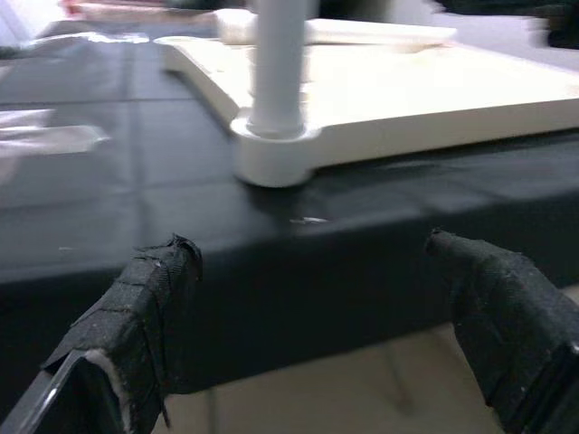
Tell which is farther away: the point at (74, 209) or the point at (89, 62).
point at (89, 62)
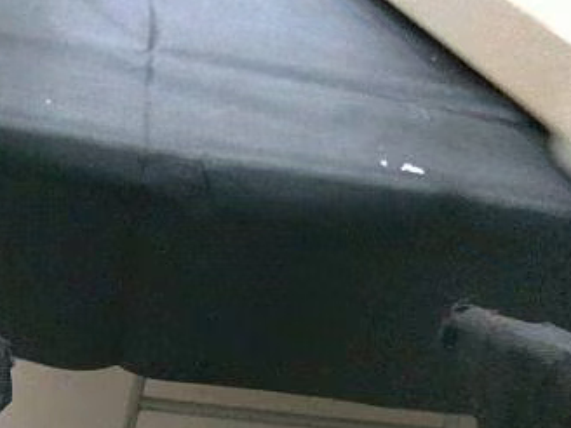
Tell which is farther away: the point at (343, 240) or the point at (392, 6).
point at (392, 6)
